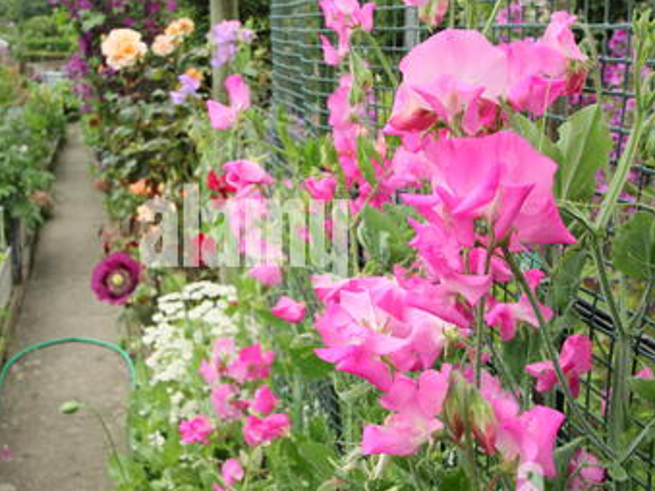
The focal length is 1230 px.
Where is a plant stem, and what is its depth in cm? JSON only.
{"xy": [555, 356], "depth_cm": 42.2}
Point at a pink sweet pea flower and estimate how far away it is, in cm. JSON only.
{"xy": [493, 190], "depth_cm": 39.7}
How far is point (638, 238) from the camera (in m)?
0.433
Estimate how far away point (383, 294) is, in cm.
43.3
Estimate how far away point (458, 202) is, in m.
0.399
